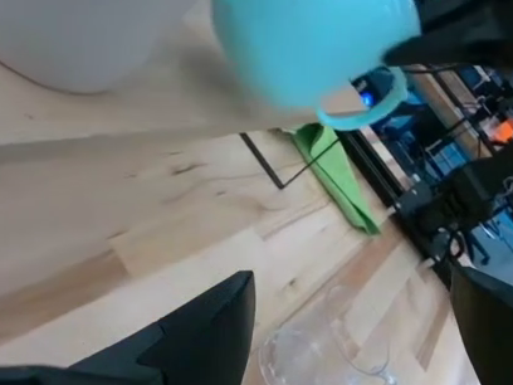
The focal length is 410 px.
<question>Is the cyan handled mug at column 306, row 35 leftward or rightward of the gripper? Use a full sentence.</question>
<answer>For alignment with the cyan handled mug at column 306, row 35, the direction of travel is left.</answer>
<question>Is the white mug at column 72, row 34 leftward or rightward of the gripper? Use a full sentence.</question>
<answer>For alignment with the white mug at column 72, row 34, the direction of travel is left.</answer>
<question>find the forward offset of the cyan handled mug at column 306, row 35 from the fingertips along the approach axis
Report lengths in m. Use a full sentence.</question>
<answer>Measured along the approach axis, the fingertips are short of the cyan handled mug at column 306, row 35 by 0.124 m.</answer>
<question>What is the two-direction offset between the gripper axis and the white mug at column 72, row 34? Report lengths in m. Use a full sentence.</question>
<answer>The alignment correction needed for the white mug at column 72, row 34 in the gripper's own frame is 0.094 m left and 0.067 m up.</answer>
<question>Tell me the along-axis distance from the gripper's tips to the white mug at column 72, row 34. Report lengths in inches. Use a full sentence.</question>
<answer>The along-axis distance from the fingertips to the white mug at column 72, row 34 works out to 2.2 in.</answer>
